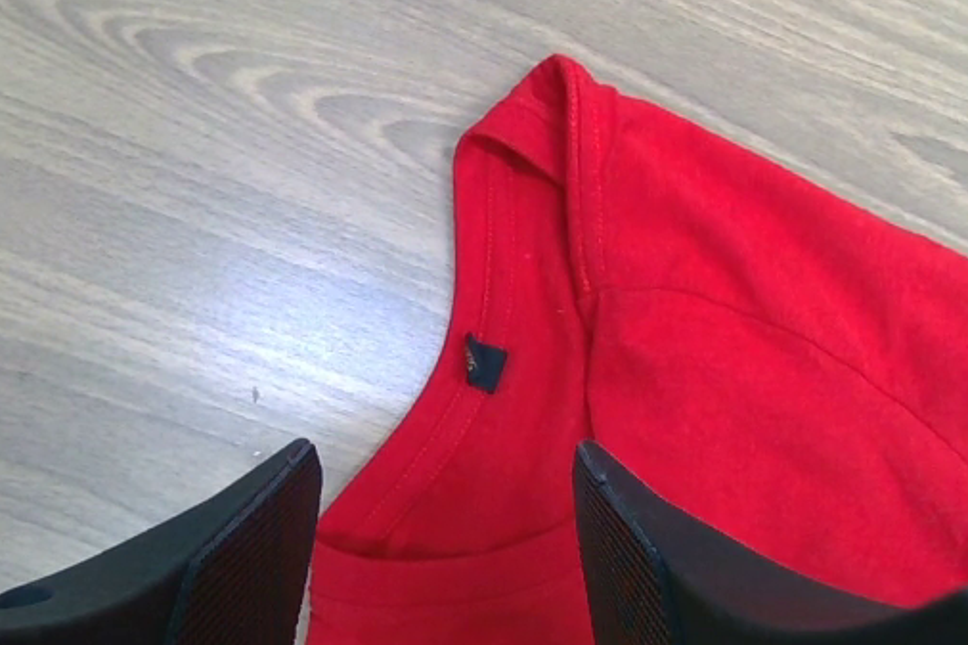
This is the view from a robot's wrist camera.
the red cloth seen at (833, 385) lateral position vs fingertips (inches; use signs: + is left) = -6
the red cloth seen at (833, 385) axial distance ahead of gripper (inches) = 4
